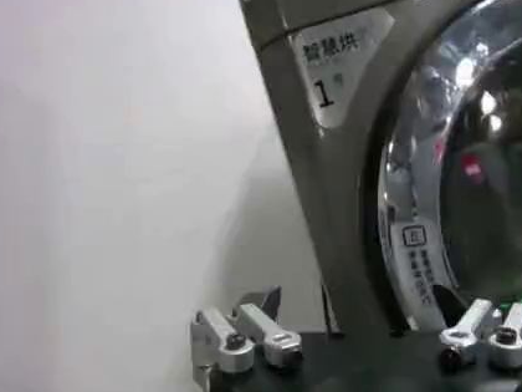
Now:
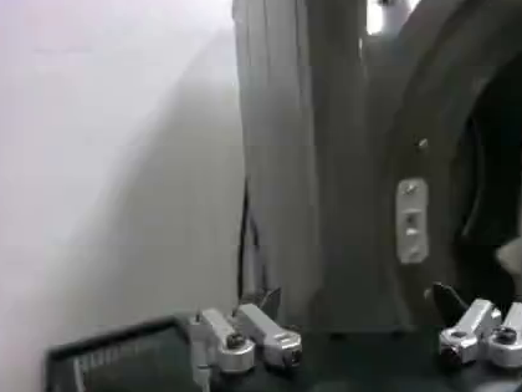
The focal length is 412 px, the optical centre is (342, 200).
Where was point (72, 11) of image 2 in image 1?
[164, 145]
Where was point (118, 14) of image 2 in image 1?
[194, 137]
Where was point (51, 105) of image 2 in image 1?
[160, 218]
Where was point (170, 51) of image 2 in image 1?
[237, 153]
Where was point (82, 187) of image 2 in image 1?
[192, 276]
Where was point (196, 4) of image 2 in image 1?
[249, 111]
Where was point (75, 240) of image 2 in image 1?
[193, 320]
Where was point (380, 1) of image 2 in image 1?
[325, 105]
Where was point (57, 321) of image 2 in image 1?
[191, 388]
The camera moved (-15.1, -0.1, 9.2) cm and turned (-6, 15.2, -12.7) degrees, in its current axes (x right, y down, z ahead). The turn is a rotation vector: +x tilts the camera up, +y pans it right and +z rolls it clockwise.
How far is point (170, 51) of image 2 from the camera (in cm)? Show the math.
Match in image 1: (237, 153)
Lens distortion: small
Without the rotation = (237, 153) rotated by (6, -15.2, 12.7) degrees = (126, 63)
Parallax in x = 126 − 170 = -44 px
Pixels from centre = 126 − 342 = -216 px
Depth = (focal length × move right − pixels from centre × move ahead) / parallax = (412 × (-15.1) − (-216) × 9.2) / (-44) = (-6221.2 − (-1987.2)) / (-44) = -4234 / (-44) = 96.2 cm
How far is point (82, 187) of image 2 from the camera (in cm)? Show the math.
Match in image 1: (192, 276)
Lens distortion: small
Without the rotation = (192, 276) rotated by (6, -15.2, 12.7) degrees = (44, 188)
Parallax in x = 44 − 82 = -38 px
Pixels from centre = 44 − 342 = -298 px
Depth = (focal length × move right − pixels from centre × move ahead) / parallax = (412 × (-15.1) − (-298) × 9.2) / (-38) = (-6221.2 − (-2741.6)) / (-38) = -3479.6 / (-38) = 91.6 cm
